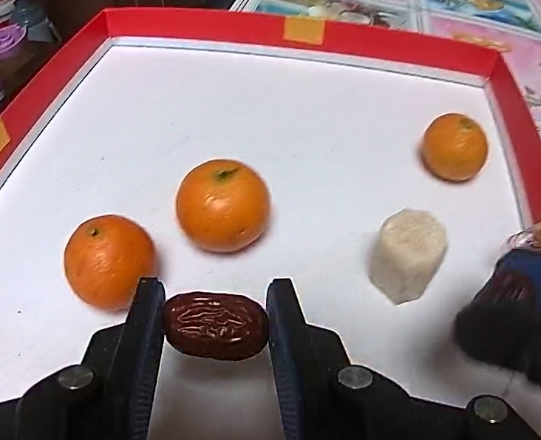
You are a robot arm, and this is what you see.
What distance separates the red-rimmed tray at (295, 28) from the camera? Answer in cm. Just the number.
=> 26.4
Can you tell how far the surface at (313, 431) is from the camera? Answer in cm. Just the number.
=> 7.6
depth from camera for the surface at (86, 178)
Answer in cm. Just the number.
=> 20.6
nearer the camera? the surface at (416, 62) or the dark wrinkled date at (217, 329)
=> dark wrinkled date at (217, 329)
The red-rimmed tray at (295, 28) to the surface at (86, 89), how far? Answer in cm. Just the number.
=> 13.4
Does the surface at (344, 425) lie farther from the camera than the surface at (86, 89)? (yes/no)
=> no
distance from camera to the surface at (264, 422)? Answer in cm. Just the number.
=> 14.0
